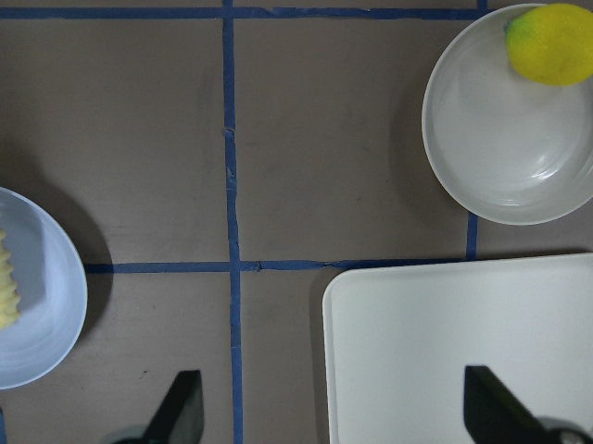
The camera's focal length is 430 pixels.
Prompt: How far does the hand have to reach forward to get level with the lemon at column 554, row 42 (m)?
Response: Around 0.214 m forward.

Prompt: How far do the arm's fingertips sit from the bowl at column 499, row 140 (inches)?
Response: 13.6 in in a straight line.

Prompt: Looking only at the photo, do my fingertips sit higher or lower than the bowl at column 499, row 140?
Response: In the photo, the fingertips appear lower than the bowl at column 499, row 140.

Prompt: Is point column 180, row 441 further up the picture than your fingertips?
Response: No.

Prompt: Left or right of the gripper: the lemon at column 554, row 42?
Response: It's right for the lemon at column 554, row 42.

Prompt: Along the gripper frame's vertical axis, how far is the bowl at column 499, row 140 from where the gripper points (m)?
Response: It's 0.108 m up in the gripper's frame.

